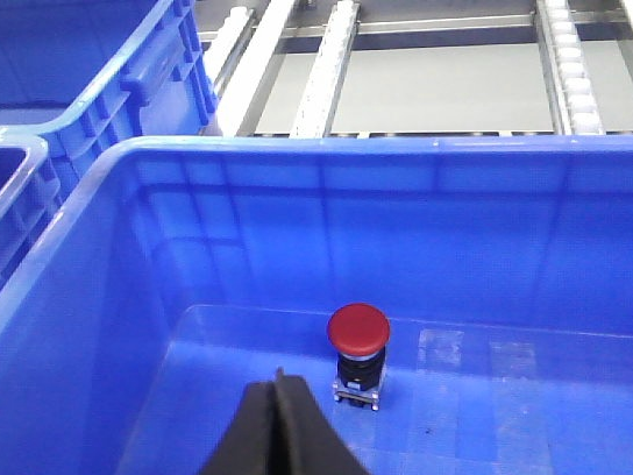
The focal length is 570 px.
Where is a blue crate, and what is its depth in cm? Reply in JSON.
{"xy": [192, 273], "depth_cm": 44.8}
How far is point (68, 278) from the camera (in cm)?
32.3
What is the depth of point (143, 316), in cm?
41.2
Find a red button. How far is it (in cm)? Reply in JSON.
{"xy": [357, 326], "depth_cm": 35.2}
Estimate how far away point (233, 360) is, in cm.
43.5
